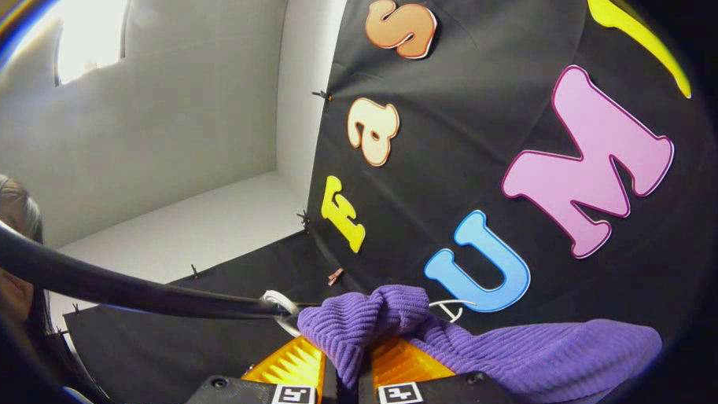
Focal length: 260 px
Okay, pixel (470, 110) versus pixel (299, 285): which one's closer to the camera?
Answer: Pixel (470, 110)
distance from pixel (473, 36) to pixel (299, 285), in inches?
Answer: 52.0 inches
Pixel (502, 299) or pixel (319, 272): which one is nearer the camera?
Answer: Pixel (502, 299)
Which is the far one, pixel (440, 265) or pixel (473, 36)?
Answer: Pixel (440, 265)
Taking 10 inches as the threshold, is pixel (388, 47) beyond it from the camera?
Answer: Yes
